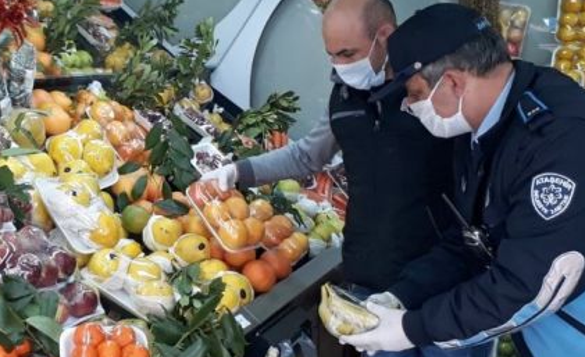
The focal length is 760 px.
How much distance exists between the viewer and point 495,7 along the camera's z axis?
5.13 m

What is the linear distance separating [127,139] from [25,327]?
1447mm

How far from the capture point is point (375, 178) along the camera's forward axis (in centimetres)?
254

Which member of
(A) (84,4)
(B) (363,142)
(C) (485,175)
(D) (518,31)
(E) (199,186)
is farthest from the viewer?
(D) (518,31)

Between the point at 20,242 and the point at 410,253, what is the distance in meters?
1.27

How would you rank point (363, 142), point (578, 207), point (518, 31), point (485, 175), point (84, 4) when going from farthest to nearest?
point (518, 31) > point (84, 4) > point (363, 142) > point (485, 175) > point (578, 207)

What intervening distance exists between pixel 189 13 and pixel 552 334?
4.45 metres

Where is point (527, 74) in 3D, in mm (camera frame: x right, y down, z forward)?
(581, -259, 1931)

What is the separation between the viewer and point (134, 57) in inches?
162

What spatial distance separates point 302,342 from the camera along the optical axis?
291 centimetres

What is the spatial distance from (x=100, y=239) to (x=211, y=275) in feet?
1.42

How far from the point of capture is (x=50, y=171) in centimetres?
289

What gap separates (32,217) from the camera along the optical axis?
2.67 meters

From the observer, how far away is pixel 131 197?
10.2 feet

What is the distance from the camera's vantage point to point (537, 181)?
1.73m

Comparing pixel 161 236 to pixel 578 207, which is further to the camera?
pixel 161 236

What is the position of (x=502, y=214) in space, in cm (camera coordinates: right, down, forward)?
(52, 9, 192)

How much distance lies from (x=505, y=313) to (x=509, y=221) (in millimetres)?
215

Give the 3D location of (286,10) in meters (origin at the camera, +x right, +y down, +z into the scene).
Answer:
(-0.05, -1.33, 6.00)

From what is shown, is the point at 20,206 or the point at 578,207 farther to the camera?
the point at 20,206

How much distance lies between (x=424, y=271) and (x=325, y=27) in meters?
0.86

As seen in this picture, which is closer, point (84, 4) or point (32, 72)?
point (32, 72)

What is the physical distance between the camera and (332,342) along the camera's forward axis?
3507 mm
